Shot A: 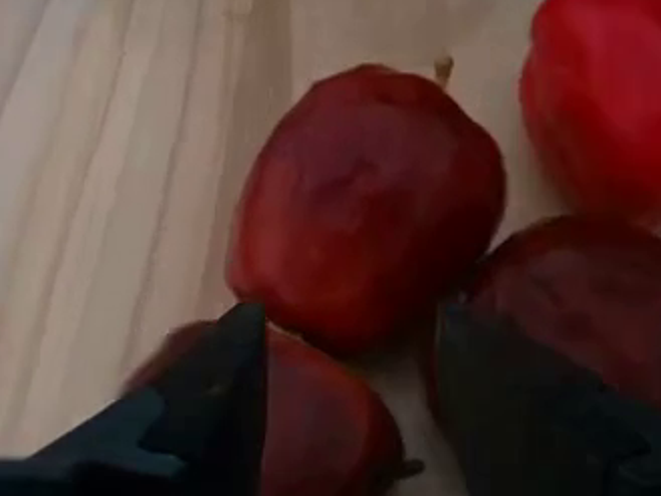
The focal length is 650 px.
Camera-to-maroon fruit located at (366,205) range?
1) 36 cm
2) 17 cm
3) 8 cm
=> 2
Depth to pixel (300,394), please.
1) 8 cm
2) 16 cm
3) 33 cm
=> 2
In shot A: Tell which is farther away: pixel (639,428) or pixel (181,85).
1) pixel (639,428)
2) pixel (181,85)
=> 2
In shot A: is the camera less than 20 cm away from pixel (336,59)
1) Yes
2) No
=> 2
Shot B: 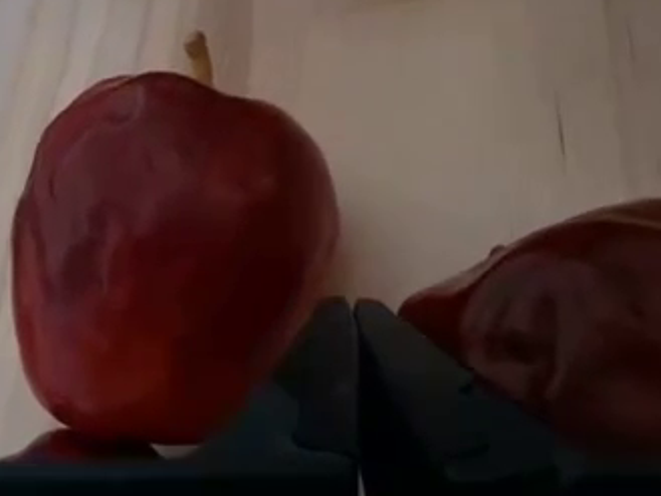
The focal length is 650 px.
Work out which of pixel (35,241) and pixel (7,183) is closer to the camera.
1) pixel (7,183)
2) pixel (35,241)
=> 2
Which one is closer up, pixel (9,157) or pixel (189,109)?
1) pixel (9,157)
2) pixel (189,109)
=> 2
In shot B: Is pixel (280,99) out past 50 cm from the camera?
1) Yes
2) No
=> 2
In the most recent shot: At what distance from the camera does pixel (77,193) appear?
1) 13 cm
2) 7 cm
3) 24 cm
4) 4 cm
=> 1
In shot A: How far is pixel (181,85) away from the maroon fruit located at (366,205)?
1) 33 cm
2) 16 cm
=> 2
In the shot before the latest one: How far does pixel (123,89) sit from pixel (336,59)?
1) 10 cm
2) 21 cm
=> 1
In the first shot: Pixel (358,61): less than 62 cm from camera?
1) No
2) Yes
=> 2
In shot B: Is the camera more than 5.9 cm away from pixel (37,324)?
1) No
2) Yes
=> 2
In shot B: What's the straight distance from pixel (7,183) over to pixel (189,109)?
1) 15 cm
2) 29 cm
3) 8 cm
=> 1
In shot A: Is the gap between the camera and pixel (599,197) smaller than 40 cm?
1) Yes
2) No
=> 1
